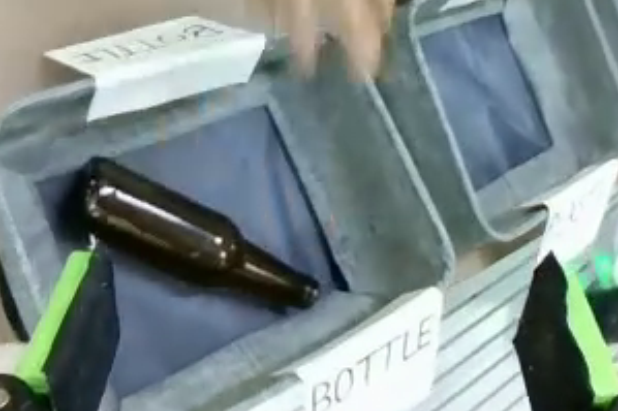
estimated width of the brown bottle seen at (137, 215) (cm) = 5.2
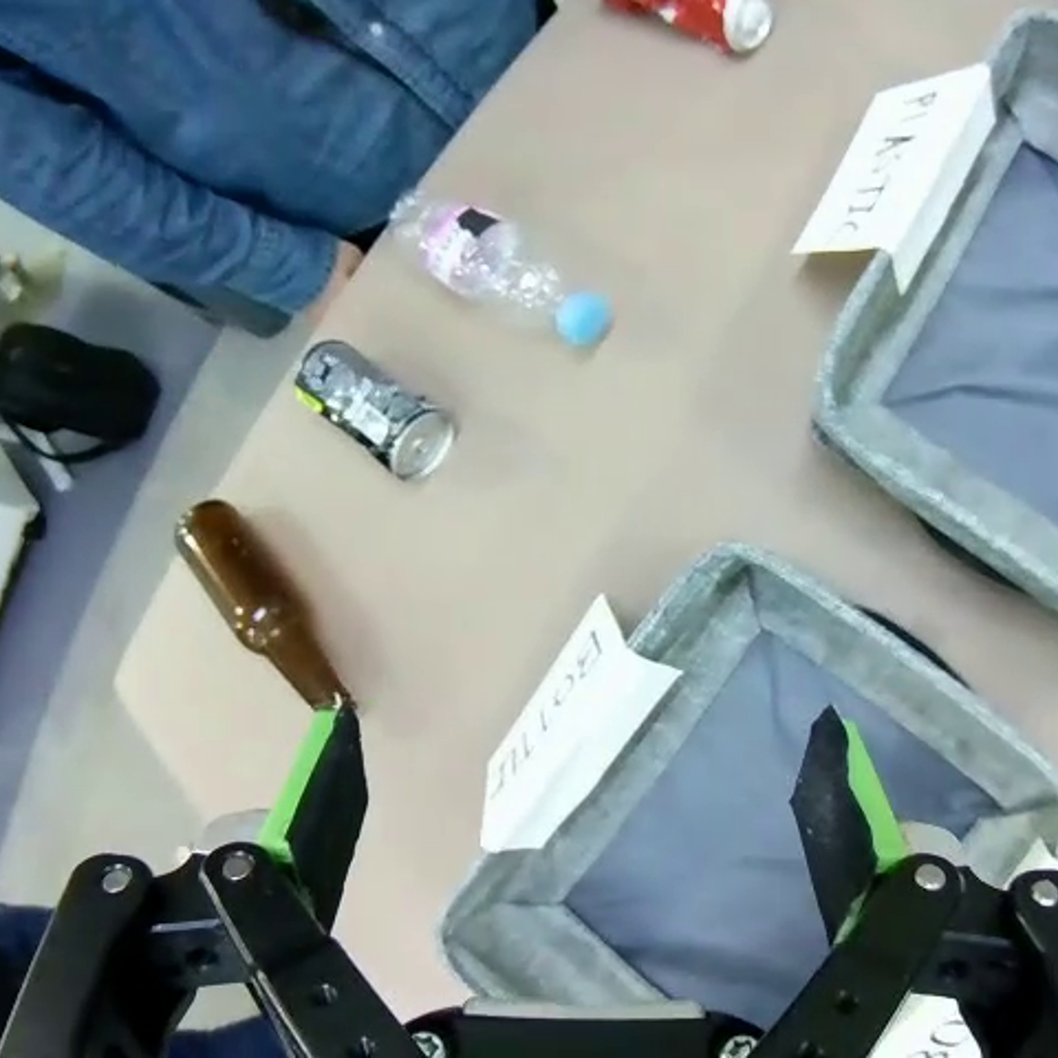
estimated width of the silver can seen at (342, 386) (cm) = 4.4
